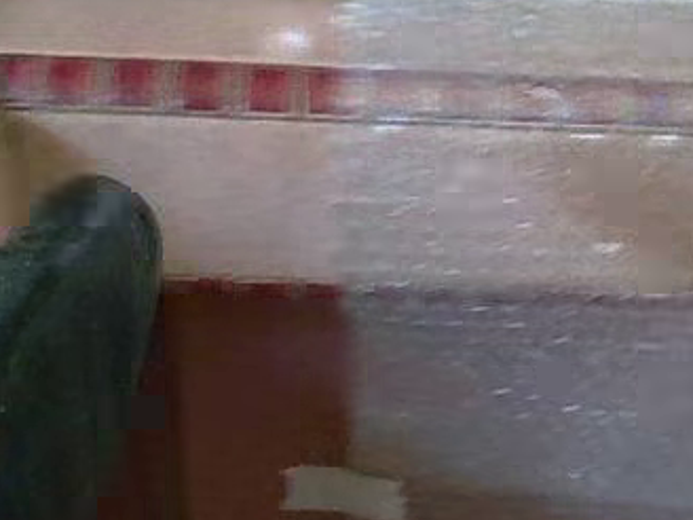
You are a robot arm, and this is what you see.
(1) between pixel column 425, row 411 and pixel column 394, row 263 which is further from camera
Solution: pixel column 425, row 411
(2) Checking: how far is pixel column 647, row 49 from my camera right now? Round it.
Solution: 0.28 meters
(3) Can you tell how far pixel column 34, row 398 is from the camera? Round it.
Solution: 0.07 meters
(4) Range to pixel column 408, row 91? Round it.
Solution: 0.26 meters
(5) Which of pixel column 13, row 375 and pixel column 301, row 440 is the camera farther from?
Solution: pixel column 301, row 440
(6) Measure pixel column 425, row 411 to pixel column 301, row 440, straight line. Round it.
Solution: 0.07 meters
